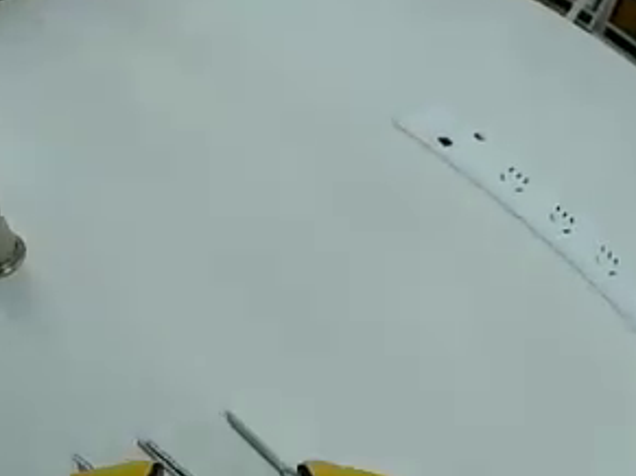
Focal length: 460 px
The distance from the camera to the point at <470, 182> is 286mm.
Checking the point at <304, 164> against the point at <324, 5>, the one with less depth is the point at <304, 164>.
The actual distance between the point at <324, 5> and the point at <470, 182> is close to 273mm.
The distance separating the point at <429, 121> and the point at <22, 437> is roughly 312mm.
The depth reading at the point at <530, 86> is 416mm.
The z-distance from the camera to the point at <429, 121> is 324mm.
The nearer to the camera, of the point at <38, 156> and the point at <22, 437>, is the point at <22, 437>.
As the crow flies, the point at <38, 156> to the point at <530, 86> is 435mm.
